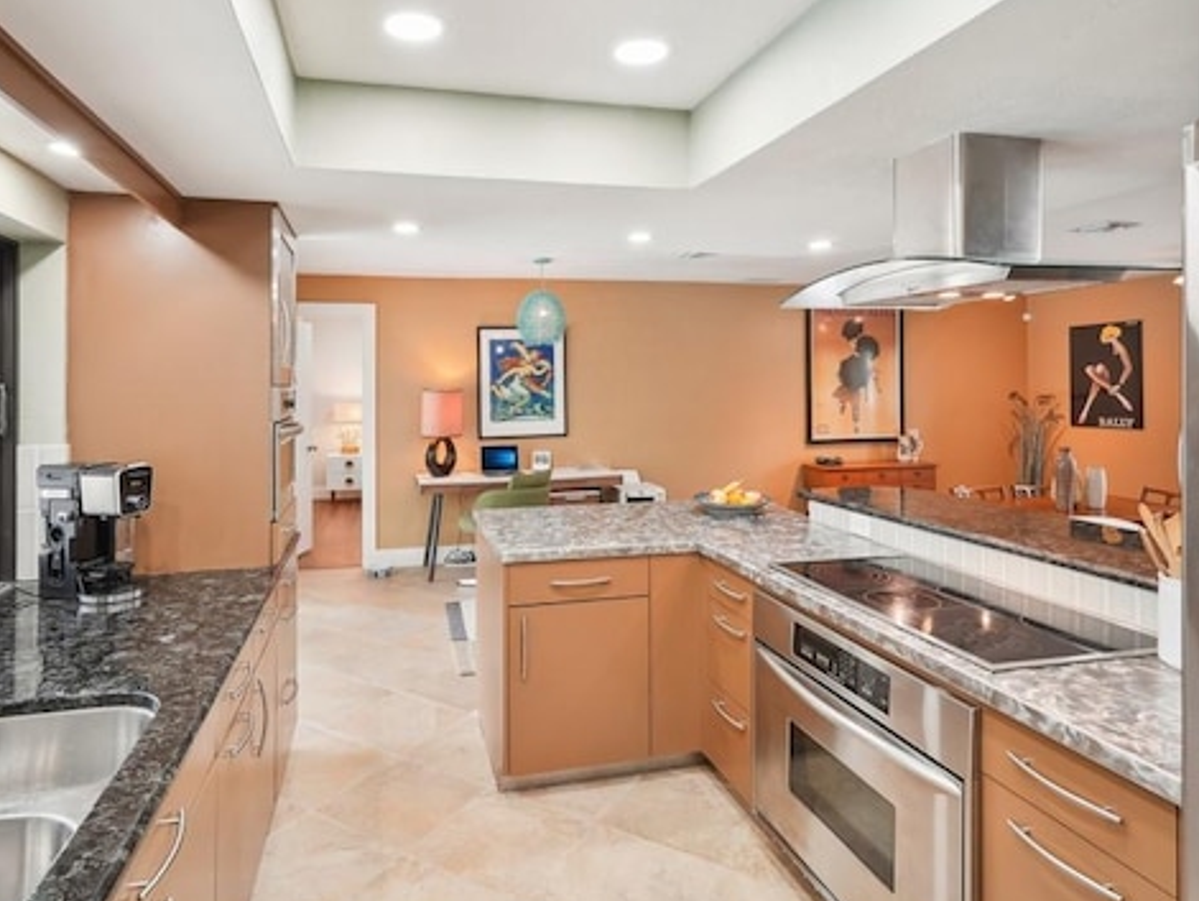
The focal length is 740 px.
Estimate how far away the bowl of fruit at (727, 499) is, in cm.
323.2
